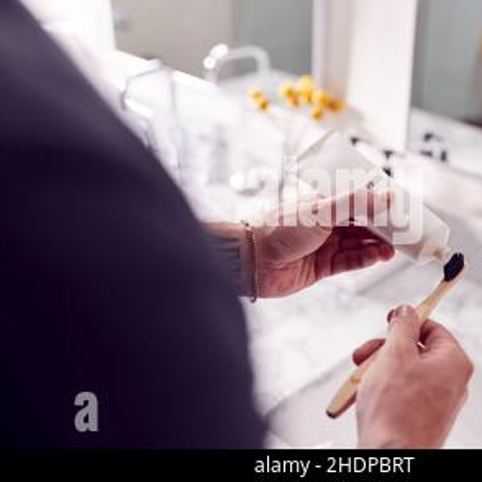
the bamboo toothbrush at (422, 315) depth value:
945 mm
